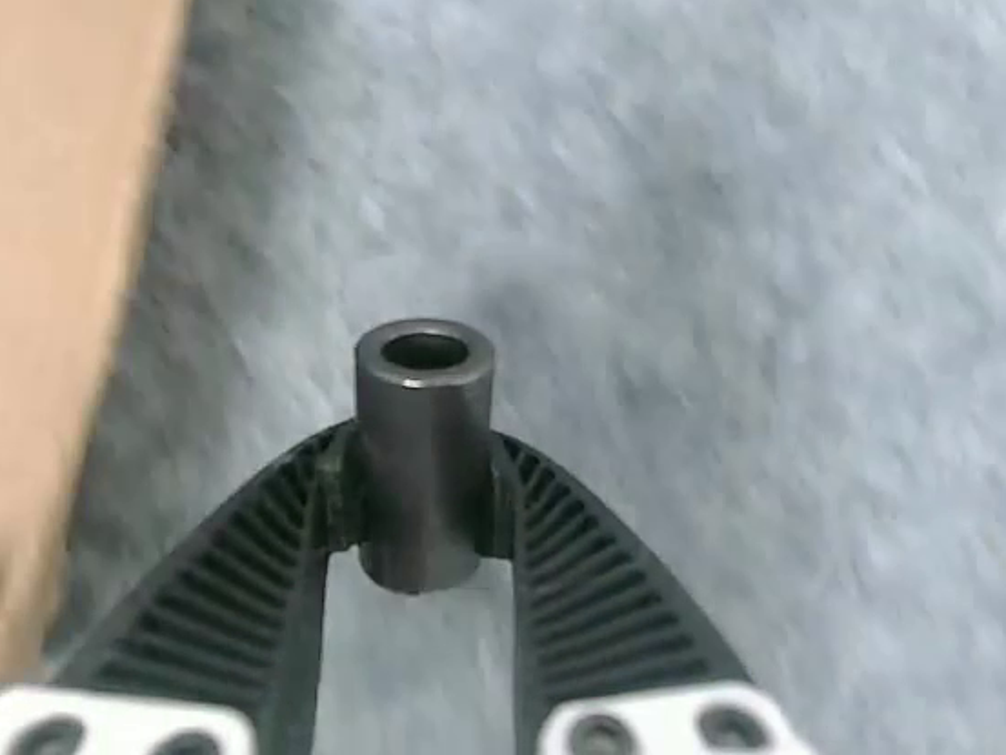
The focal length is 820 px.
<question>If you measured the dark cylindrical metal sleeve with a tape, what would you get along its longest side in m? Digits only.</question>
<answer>0.038</answer>
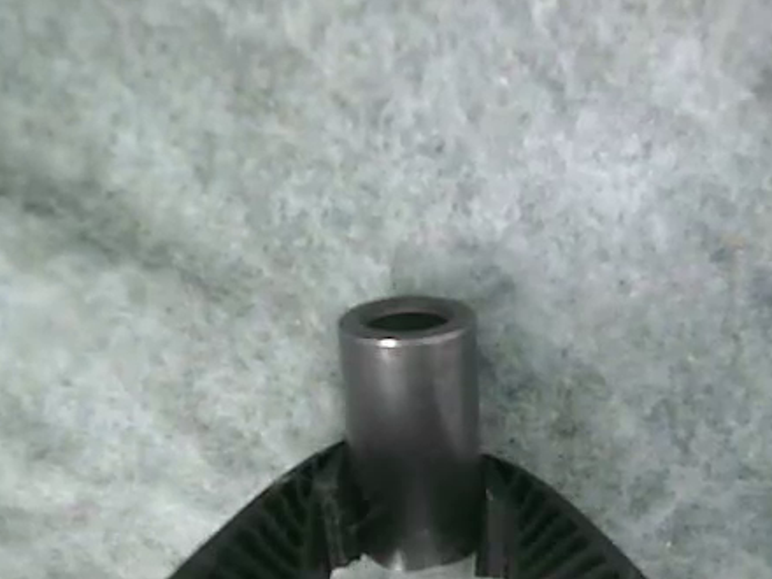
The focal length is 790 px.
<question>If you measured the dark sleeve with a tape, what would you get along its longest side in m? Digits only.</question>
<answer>0.038</answer>
